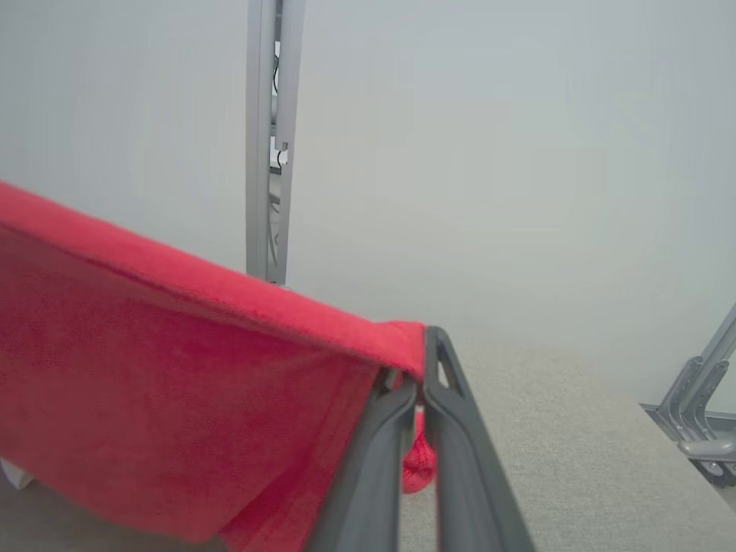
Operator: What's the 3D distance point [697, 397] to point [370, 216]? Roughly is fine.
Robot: 86 cm
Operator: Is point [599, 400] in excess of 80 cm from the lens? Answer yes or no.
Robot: No
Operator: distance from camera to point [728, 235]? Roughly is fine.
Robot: 64 cm
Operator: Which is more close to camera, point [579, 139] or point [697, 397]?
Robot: Point [579, 139]
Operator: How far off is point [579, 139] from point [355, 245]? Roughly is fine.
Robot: 43 cm
